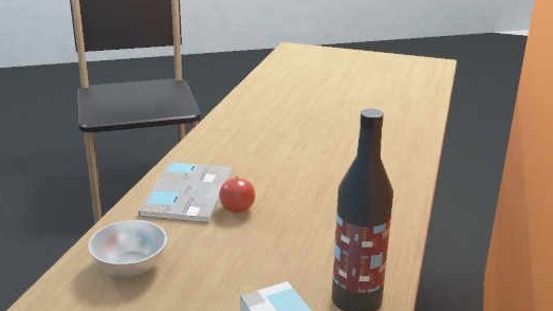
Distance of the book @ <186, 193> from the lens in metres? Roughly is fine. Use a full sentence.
Seen from the camera, the book @ <186, 193> lies at a depth of 1.2 m.
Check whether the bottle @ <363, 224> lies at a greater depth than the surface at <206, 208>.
no
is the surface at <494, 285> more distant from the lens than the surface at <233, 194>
yes
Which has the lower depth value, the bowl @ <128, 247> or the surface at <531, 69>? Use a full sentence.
In this photo, of the bowl @ <128, 247> and the surface at <531, 69>, the one closer to the camera is the bowl @ <128, 247>.
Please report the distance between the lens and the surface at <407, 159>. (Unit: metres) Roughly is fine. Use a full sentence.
Seen from the camera, the surface at <407, 159> lies at a depth of 1.4 m.
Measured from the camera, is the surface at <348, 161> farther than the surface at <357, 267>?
yes
